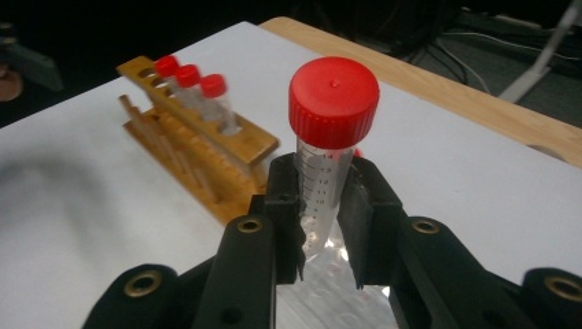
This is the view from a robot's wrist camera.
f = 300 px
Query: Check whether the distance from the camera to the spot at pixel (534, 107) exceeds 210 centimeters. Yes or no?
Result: No
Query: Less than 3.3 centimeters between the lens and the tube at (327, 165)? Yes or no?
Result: No
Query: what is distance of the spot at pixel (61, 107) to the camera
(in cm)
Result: 45.8 centimeters
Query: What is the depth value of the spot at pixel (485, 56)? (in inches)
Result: 61.7 inches
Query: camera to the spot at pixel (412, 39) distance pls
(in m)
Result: 1.475 meters
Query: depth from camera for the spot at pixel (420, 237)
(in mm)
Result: 66 millimeters
